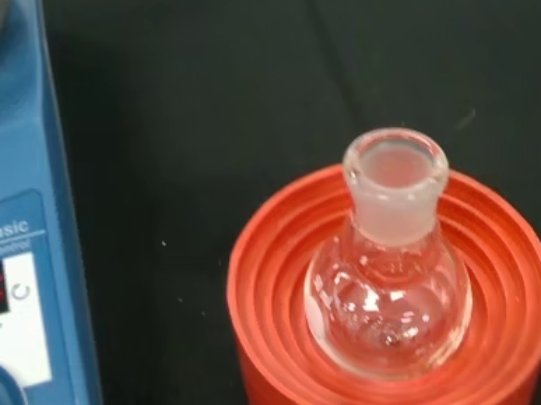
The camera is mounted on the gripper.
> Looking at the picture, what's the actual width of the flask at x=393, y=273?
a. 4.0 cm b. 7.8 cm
a.
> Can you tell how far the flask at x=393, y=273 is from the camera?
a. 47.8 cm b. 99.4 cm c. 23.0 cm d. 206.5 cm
c.
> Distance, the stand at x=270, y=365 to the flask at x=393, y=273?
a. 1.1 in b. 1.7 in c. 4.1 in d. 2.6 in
b.
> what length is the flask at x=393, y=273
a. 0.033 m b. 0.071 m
b.
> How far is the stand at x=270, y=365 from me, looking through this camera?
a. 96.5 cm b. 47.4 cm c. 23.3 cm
c.
